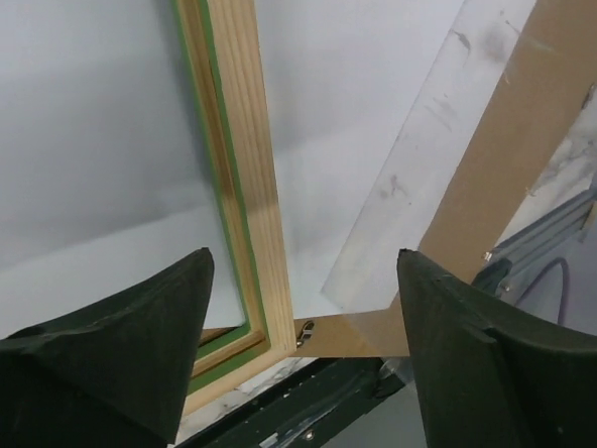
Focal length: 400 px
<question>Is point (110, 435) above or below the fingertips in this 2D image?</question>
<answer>Below</answer>
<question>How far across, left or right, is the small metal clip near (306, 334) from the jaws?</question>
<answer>Left: 0.3 inches</answer>
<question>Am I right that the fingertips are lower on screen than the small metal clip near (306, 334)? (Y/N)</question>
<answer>N</answer>
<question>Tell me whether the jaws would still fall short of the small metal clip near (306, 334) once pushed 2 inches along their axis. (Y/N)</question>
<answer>N</answer>
